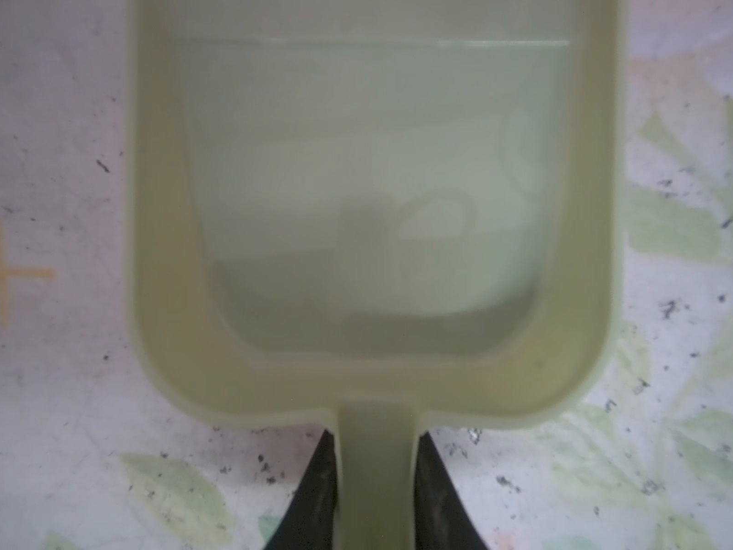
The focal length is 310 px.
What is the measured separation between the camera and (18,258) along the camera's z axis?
10.1cm

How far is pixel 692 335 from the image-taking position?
0.321 ft

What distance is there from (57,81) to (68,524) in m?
0.14

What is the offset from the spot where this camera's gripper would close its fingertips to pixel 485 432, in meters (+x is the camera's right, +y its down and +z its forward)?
(0.038, 0.001, 0.008)

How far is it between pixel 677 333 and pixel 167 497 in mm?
177

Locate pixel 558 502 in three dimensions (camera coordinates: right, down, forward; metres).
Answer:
(0.066, 0.072, 0.106)

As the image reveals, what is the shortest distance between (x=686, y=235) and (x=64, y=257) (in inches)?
7.73

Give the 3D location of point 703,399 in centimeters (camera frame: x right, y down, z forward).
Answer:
(11.2, 3.9, 10.0)

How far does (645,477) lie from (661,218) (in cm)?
8.1

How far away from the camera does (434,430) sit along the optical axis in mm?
104

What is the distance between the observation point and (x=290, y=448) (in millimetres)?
106

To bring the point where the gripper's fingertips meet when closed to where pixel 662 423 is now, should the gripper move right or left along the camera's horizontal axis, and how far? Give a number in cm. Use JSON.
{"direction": "right", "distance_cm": 9.7}

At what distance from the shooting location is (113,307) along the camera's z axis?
0.10m

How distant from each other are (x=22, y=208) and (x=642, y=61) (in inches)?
7.67

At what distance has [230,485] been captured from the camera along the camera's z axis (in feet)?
0.35

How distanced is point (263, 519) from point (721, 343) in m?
0.16

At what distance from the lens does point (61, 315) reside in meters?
0.10

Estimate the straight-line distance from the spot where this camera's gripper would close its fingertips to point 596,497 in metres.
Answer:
0.08

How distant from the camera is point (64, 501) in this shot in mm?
110

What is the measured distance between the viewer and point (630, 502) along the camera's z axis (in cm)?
10.5

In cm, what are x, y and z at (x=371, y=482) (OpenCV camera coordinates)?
(0.1, 4.8, 7.8)

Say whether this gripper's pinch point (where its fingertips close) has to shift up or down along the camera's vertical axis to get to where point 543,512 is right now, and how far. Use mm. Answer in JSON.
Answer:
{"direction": "down", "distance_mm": 28}
